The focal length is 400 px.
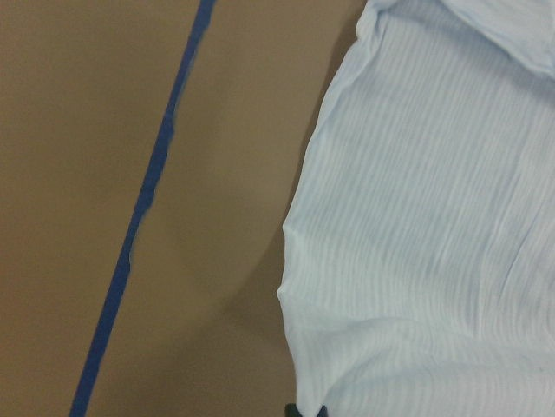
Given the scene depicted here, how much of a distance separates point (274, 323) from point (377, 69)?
0.185 meters

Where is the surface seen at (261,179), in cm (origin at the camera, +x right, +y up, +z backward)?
(-1.1, 2.1, -27.0)

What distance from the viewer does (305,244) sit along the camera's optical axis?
10.81 inches

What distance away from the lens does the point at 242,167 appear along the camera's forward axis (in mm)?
268

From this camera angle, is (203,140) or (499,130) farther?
(499,130)

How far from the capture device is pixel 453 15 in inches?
10.84

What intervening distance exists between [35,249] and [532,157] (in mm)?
344

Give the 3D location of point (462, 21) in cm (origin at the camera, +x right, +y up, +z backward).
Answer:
(12.7, 13.0, -27.7)

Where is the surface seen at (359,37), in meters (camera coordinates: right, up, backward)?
(0.054, 0.114, -0.266)

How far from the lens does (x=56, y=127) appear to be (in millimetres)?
254

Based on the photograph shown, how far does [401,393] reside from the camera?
0.188m

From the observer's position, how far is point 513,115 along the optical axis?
11.24 inches

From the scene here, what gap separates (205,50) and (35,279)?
182 mm

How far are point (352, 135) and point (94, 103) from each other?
0.553 feet

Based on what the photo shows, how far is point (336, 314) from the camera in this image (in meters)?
0.276

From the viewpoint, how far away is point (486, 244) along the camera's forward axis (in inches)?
11.36

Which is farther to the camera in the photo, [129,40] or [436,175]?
[436,175]

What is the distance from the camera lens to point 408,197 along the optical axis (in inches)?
11.05

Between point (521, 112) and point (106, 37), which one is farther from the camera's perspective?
point (521, 112)

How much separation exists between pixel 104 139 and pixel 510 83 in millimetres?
279

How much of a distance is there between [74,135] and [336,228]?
181 millimetres
